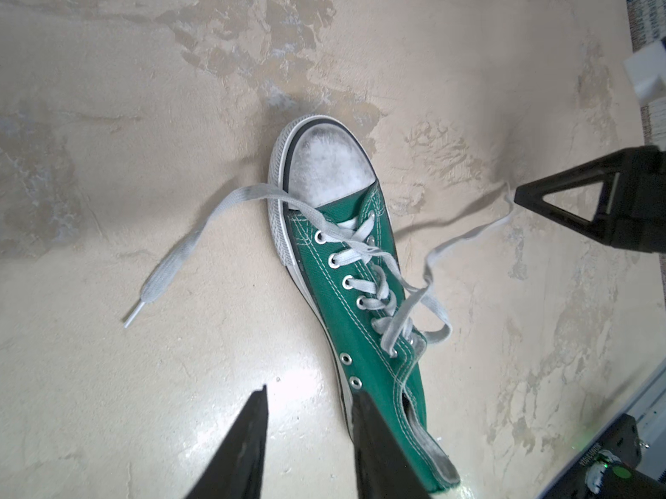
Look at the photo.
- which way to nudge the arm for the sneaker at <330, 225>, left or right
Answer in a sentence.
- In the photo, the sneaker at <330, 225> is found to the right of the gripper.
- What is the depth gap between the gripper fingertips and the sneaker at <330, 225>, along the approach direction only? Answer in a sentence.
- Along where the gripper points, the separation between its tips and the sneaker at <330, 225> is 10.3 centimeters.
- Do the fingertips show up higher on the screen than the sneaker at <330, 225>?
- No.
